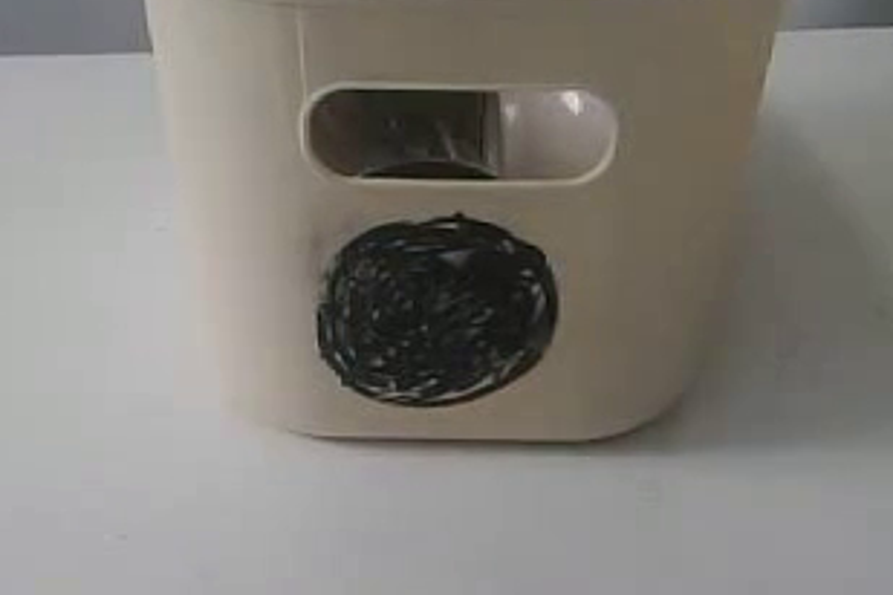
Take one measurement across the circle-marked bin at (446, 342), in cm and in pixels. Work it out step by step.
Real size: about 14.8 cm
Opposite edges: (166, 116), (752, 116)
Size in the image = 752 - 166 = 586 px
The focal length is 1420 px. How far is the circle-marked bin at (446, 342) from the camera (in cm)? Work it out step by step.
Distance = focal length * real size / size in the image = 1420 * 14.8 / 586 = 35.9 cm
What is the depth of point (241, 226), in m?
0.37
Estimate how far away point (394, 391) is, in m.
0.40
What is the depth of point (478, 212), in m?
0.36
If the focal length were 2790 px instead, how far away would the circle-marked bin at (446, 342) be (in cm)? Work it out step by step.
Distance = focal length * real size / size in the image = 2790 * 14.8 / 586 = 70.5 cm
